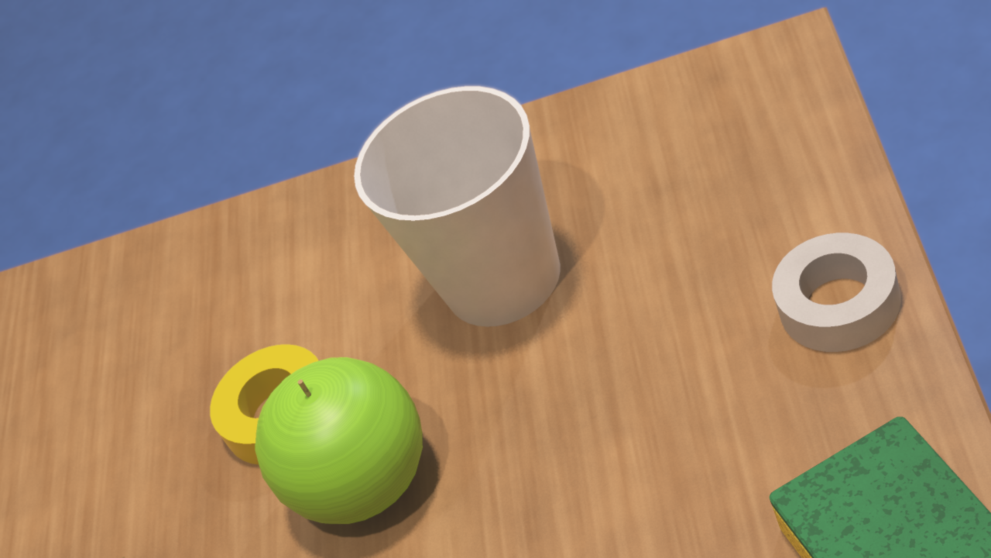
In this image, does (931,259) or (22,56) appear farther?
(22,56)

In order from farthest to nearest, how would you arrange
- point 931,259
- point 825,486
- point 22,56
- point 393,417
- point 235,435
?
point 22,56 > point 931,259 > point 235,435 > point 393,417 > point 825,486

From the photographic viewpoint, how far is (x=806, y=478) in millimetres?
682

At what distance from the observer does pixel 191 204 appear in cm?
242.5

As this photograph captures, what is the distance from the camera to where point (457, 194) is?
0.85m

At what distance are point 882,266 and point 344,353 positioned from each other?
284 millimetres

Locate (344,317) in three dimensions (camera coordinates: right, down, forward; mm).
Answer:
(-82, 21, 874)

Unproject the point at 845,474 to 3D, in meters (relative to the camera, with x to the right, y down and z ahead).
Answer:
(0.147, 0.082, 0.677)

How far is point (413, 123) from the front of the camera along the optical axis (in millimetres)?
821

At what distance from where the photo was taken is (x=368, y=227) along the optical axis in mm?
915

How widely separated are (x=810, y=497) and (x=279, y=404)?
245 mm

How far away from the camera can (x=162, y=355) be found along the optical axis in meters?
0.90

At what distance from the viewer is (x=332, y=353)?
85.9 cm

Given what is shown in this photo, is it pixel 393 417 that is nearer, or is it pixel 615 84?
pixel 393 417

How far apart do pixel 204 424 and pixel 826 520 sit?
1.141 feet

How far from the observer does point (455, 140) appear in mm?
832

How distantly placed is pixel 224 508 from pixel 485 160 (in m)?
0.22

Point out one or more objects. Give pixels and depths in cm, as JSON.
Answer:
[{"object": "cup", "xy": [448, 168], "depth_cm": 84.1}]
